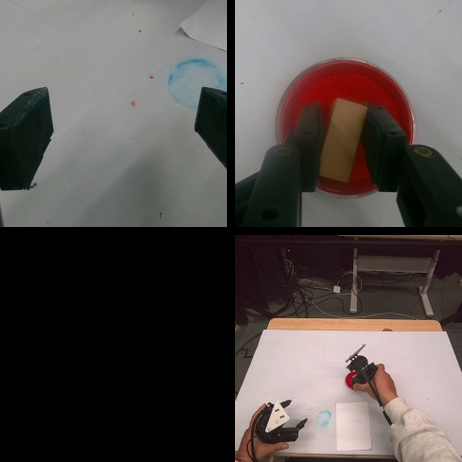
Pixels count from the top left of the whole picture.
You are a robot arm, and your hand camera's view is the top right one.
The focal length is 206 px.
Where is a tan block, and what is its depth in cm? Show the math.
Location: (342, 139)
Edges: (332, 179), (351, 101)
Size in pixels = √((351 - 332)² + (179 - 101)²) = 80 px
Physical size ≈ 3.6 cm
Depth = focal length · physical size / size in pixels = 206 · 3.6 / 80 = 9.3 cm
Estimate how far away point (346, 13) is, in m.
0.14
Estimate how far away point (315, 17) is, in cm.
13.8
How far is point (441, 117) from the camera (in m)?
0.13
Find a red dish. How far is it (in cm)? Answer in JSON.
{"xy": [344, 85], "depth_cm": 12.1}
